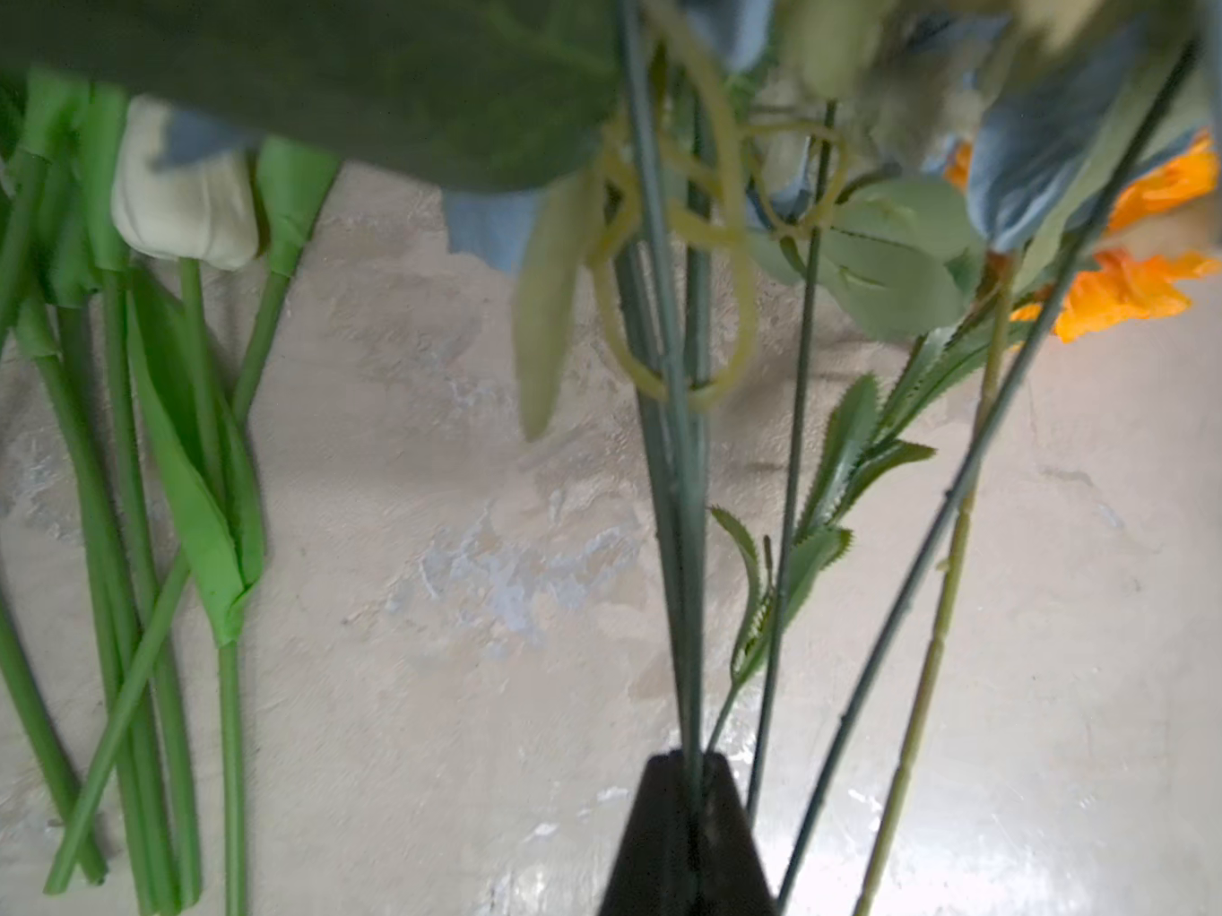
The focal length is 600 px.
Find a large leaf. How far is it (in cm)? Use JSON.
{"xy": [220, 527], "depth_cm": 17.3}
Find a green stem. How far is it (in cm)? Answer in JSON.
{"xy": [16, 247], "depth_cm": 16.5}
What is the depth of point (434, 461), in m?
0.191
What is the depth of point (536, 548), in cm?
19.1
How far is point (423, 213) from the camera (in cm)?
19.5
